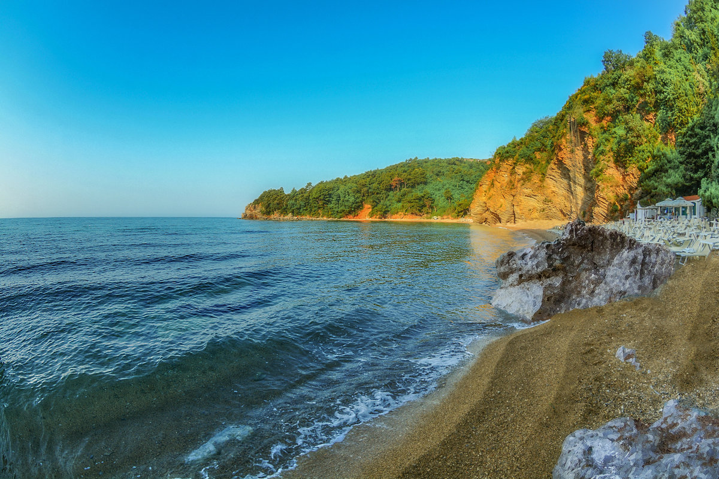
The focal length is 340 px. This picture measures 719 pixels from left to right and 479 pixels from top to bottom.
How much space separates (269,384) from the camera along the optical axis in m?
6.55

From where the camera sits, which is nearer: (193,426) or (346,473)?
(346,473)

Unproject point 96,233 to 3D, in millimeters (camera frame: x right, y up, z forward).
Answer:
(-34410, 744, 44094)

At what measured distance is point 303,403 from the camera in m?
5.84

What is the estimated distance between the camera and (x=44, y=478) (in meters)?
4.26

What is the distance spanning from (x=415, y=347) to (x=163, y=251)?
25.0 meters

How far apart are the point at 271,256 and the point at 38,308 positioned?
13.8 m

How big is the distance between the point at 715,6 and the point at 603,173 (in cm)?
1391

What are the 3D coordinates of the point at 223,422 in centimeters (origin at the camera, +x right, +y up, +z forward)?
(-214, -288, 530)

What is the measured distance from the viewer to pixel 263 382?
21.8ft

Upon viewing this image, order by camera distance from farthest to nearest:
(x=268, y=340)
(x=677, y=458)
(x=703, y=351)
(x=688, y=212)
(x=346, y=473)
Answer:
(x=688, y=212)
(x=268, y=340)
(x=703, y=351)
(x=346, y=473)
(x=677, y=458)

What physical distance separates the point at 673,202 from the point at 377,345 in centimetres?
2559

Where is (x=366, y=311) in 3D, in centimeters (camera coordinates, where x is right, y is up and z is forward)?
(23, -239, 1125)

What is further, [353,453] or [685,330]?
[685,330]

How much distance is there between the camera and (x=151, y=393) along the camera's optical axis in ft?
20.3

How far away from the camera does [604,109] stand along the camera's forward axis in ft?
111

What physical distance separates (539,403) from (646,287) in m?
6.58

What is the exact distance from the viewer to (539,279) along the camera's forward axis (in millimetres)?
10539

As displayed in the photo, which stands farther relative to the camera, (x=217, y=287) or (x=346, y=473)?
(x=217, y=287)

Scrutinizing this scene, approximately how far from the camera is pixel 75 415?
5566mm

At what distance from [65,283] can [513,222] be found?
61829 millimetres

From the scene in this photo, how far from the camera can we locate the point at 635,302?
318 inches

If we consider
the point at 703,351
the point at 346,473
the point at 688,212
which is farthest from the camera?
the point at 688,212
